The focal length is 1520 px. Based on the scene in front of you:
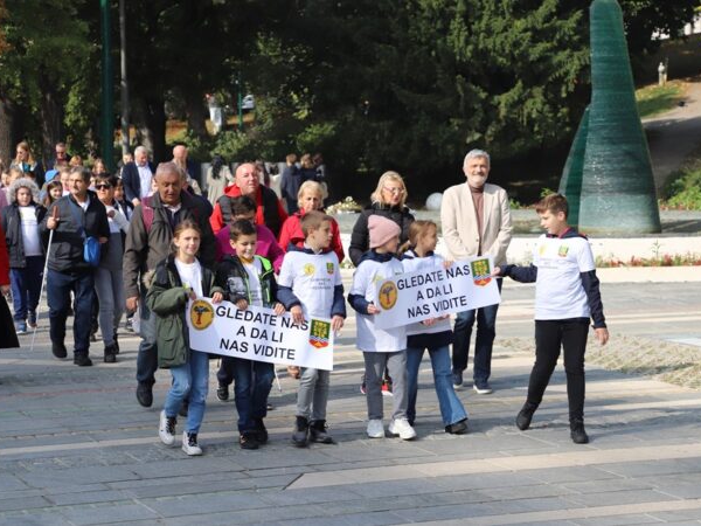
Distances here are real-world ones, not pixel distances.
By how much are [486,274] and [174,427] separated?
2398 mm

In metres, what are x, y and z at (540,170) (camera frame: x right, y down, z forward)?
(6.02, -2.94, 47.92)

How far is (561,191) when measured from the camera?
27.3 metres

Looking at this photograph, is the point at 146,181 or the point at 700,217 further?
the point at 700,217

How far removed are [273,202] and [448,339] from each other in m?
2.66

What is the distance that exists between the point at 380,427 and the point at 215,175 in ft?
63.7

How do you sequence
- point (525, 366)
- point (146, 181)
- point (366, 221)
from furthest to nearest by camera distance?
point (146, 181) → point (525, 366) → point (366, 221)

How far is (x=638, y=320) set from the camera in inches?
634

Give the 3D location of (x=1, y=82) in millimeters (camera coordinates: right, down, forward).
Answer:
(-7426, -3844, 32430)

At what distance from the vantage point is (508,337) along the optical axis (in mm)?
15136

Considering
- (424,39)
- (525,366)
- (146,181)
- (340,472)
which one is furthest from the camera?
(424,39)

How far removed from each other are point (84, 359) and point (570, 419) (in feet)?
17.6

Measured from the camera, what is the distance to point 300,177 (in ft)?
102

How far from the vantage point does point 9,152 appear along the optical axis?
122 ft

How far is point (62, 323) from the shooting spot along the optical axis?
1415 cm

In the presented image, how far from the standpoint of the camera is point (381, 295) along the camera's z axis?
977 cm

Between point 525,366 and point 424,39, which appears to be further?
point 424,39

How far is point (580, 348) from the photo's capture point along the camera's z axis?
32.0 feet

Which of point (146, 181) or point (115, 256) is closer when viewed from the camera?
point (115, 256)

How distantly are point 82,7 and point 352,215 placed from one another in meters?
15.0

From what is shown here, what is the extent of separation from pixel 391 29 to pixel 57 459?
32745mm

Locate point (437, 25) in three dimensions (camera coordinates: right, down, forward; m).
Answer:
(2.33, -6.37, 40.56)

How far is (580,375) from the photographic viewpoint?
31.9 ft
